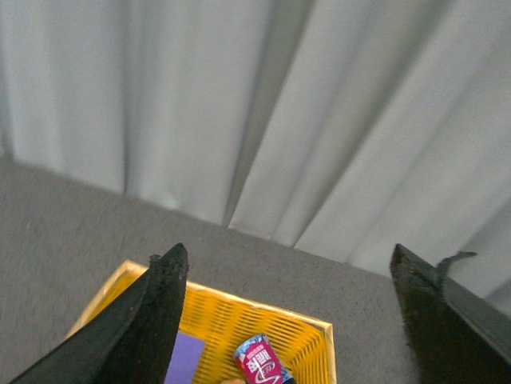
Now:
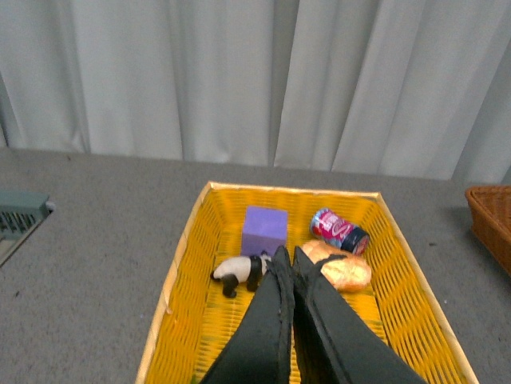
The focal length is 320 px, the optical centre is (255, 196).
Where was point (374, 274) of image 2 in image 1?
out of view
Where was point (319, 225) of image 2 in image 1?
[244, 359]
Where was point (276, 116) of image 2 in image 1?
[241, 177]
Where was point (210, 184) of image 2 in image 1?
[127, 264]
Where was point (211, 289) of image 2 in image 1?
out of view
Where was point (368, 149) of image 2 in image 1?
[340, 238]
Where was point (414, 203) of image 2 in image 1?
[375, 319]
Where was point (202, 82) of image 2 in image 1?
[157, 117]
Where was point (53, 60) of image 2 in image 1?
out of view
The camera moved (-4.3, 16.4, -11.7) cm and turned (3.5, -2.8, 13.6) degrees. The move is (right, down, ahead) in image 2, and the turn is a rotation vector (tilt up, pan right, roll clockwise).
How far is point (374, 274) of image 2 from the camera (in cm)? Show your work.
Match in image 1: out of view, so can't triangulate
Depth: about 44.0 cm
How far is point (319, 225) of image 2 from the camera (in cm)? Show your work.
Match in image 1: (244, 359)
Lens distortion: small
Corrected for the turn = (244, 359) rotated by (-3.5, 2.8, -13.6) degrees = (302, 381)
Disparity in y = 381 - 225 = 156 px
Pixels from centre = 381 - 196 = 185 px
Depth = (focal length * move down - pixels from centre * move ahead) / disparity = (320 * 16.4 - 185 * (-11.7)) / 156 = (5248 - (-2164.5)) / 156 = 7412.5 / 156 = 47.5 cm
